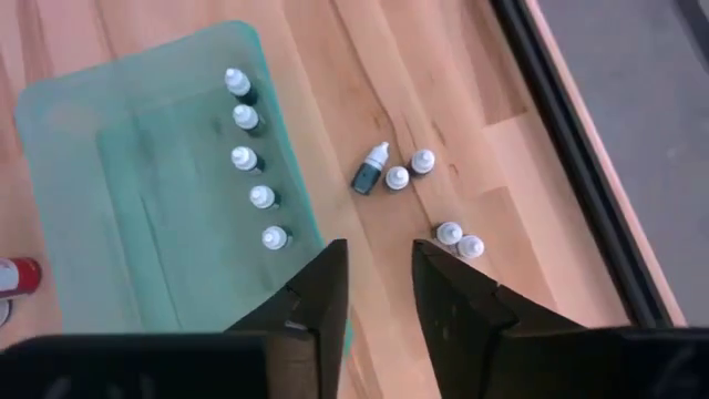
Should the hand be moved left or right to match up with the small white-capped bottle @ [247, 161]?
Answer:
Left
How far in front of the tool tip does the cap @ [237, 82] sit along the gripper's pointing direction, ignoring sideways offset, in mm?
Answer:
207 mm
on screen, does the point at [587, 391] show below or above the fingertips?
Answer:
Below
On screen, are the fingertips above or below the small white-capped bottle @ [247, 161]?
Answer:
Below
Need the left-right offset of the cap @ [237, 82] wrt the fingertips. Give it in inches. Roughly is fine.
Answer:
Left 4 in
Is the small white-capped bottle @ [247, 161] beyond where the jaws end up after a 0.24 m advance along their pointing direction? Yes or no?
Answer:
No
